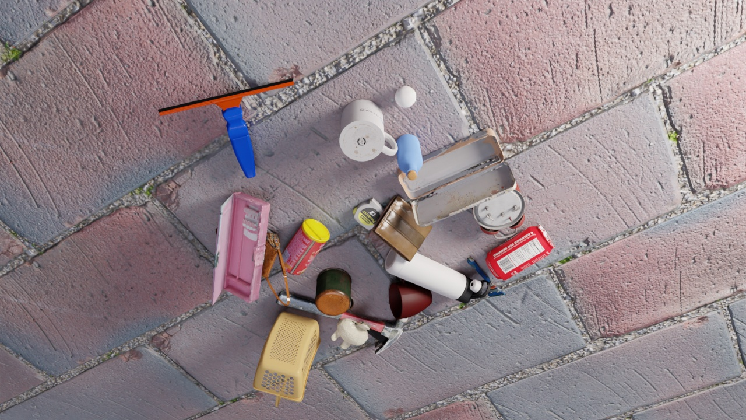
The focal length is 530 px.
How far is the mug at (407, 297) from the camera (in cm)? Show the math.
Endpoints: (388, 300), (432, 300)
True span ~ 10.4 cm
Span in pixels = 432 - 388 = 44 px
Distance = focal length * true span / span in pixels = 530 * 10.4 / 44 = 125.3 cm
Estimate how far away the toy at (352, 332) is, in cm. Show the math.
Endpoints: (330, 336), (368, 336)
True span ~ 9.2 cm
Span in pixels = 368 - 330 = 38 px
Distance = focal length * true span / span in pixels = 530 * 9.2 / 38 = 128.3 cm
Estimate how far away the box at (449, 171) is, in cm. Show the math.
Endpoints: (405, 193), (502, 152)
True span ~ 21.4 cm
Span in pixels = sqrt((502 - 405)**2 + (193 - 152)**2) = 105 px
Distance = focal length * true span / span in pixels = 530 * 21.4 / 105 = 108.0 cm
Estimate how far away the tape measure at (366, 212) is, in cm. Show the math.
Endpoints: (377, 200), (359, 224)
True span ~ 6.4 cm
Span in pixels = sqrt((377 - 359)**2 + (224 - 200)**2) = 30 px
Distance = focal length * true span / span in pixels = 530 * 6.4 / 30 = 113.1 cm
